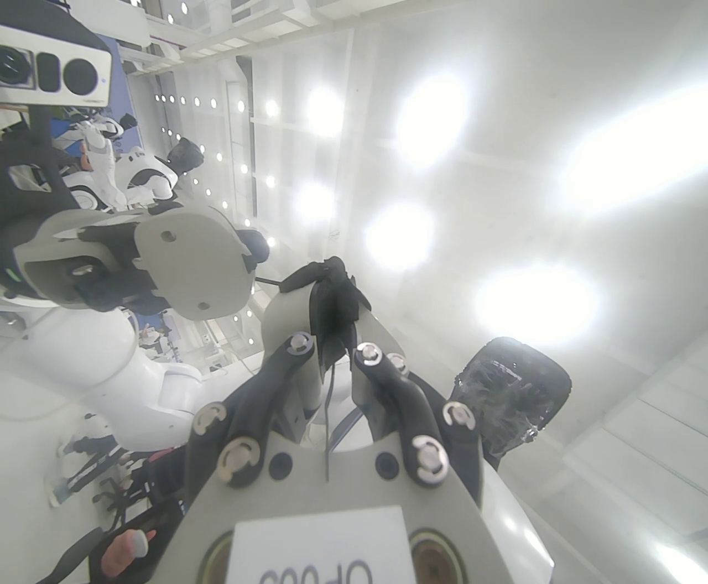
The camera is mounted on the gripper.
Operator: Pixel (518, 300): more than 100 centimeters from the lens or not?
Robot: yes
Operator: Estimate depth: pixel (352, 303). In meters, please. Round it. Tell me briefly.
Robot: The distance from the camera to pixel (352, 303) is 0.12 meters.
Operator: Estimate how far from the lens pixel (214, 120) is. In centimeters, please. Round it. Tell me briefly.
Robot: From where the picture was taken, pixel (214, 120) is about 597 centimeters away.
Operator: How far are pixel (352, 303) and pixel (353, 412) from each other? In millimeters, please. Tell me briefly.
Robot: Measured in 3D, the distance from pixel (352, 303) to pixel (353, 412) is 373 millimeters.
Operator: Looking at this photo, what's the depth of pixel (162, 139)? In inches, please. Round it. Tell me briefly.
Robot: Looking through the camera, pixel (162, 139) is about 235 inches away.
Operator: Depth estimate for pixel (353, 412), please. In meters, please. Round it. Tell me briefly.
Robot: Pixel (353, 412) has a depth from the camera of 0.43 meters.
